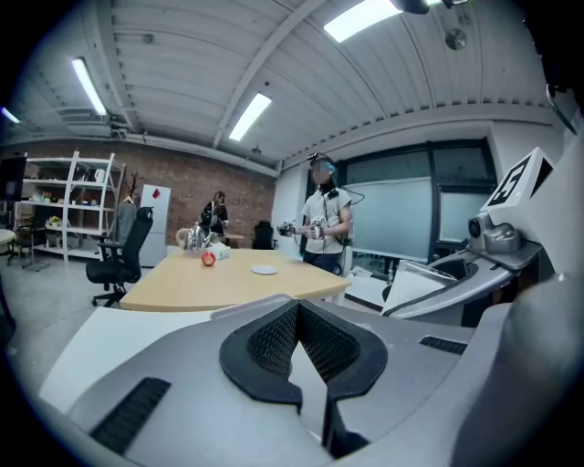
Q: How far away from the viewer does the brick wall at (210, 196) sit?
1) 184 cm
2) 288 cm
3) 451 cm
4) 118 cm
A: 2
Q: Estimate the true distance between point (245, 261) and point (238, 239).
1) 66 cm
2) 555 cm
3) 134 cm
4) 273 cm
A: 4
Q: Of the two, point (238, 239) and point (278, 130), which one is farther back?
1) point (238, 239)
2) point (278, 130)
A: 1
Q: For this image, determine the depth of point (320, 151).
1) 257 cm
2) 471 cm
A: 1
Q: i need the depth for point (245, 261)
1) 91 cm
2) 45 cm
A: 1
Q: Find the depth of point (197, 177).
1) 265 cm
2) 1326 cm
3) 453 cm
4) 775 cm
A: 1
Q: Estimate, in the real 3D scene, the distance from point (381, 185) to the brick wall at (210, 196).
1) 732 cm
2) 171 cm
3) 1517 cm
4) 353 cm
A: 4
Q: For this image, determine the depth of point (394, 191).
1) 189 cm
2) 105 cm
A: 1
